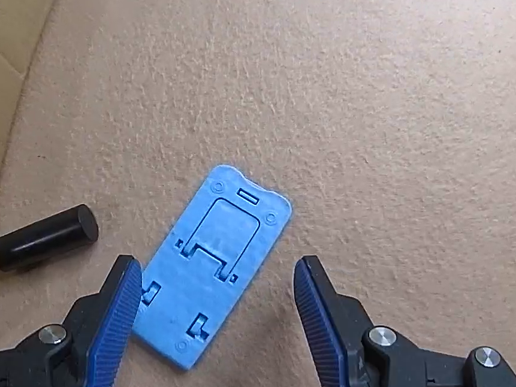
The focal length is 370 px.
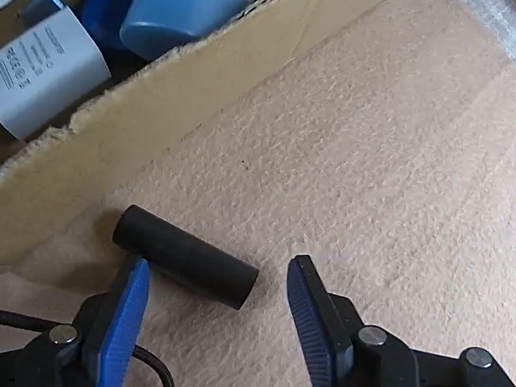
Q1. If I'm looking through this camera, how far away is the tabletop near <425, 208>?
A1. About 14.3 cm

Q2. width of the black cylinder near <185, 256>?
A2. About 1.7 cm

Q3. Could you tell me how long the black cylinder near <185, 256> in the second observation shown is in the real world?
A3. About 5.2 cm

